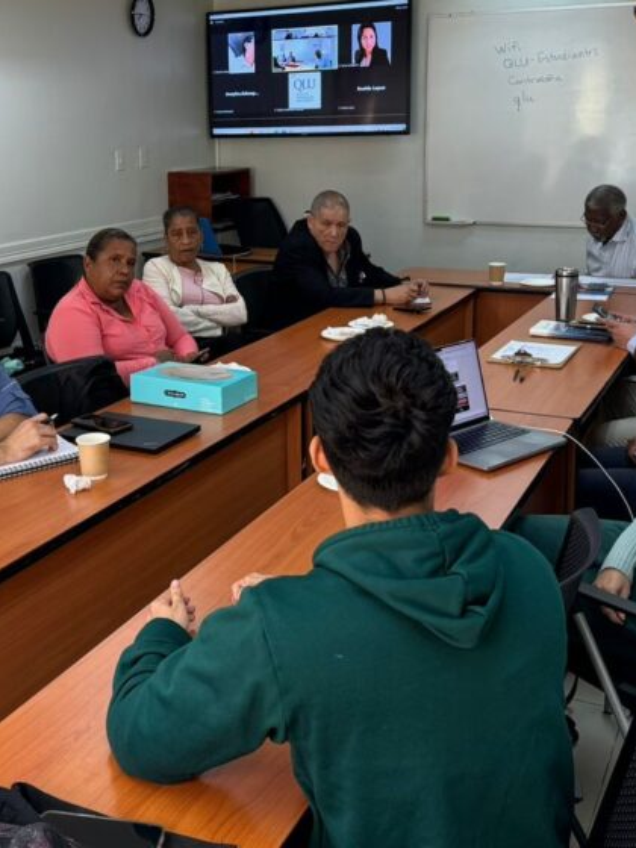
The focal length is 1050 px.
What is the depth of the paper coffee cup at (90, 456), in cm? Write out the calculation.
Opposite edges: (93, 432), (93, 480)
Actual size ≈ 12.3 cm
Apparent size = 480 - 432 = 48 px
Distance = focal length × actual size / apparent size = 1050 × 12.3 / 48 = 269.1 cm
